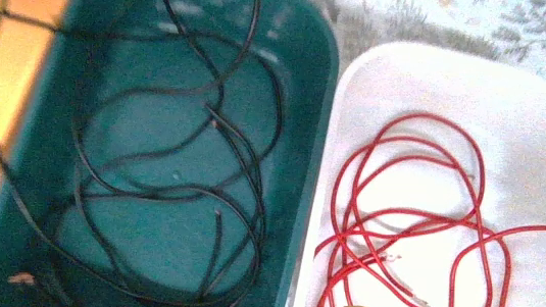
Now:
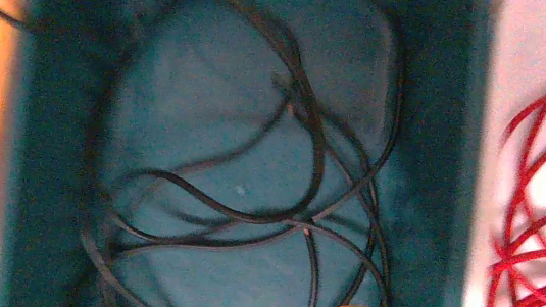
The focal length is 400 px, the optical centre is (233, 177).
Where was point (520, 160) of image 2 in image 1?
[352, 184]
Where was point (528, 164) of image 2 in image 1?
[356, 186]
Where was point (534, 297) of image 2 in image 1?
[355, 263]
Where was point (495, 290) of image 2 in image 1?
[334, 257]
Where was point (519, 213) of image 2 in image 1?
[351, 214]
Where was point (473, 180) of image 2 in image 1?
[316, 169]
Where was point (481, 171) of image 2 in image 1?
[321, 165]
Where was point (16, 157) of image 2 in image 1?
[39, 121]
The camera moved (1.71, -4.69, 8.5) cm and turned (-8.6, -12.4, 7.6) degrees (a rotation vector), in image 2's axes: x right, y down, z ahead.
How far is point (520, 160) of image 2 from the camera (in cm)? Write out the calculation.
Same point in image 1: (352, 184)
Lens distortion: small
Without the rotation = (352, 184) rotated by (8.6, 12.4, -7.6) degrees = (452, 98)
Shift in x = 452 - 520 = -68 px
Pixels from centre = 452 - 233 = 219 px
Depth = (focal length * move right - pixels from centre * move ahead) / shift = (400 * 1.71 - 219 * 8.5) / (-68) = (684 - 1861.5) / (-68) = -1177.5 / (-68) = 17.3 cm
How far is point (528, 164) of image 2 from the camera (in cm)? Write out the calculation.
Same point in image 1: (356, 186)
Lens distortion: small
Without the rotation = (356, 186) rotated by (8.6, 12.4, -7.6) degrees = (457, 99)
Shift in x = 457 - 528 = -71 px
Pixels from centre = 457 - 233 = 224 px
Depth = (focal length * move right - pixels from centre * move ahead) / shift = (400 * 1.71 - 224 * 8.5) / (-71) = (684 - 1904) / (-71) = -1220 / (-71) = 17.2 cm
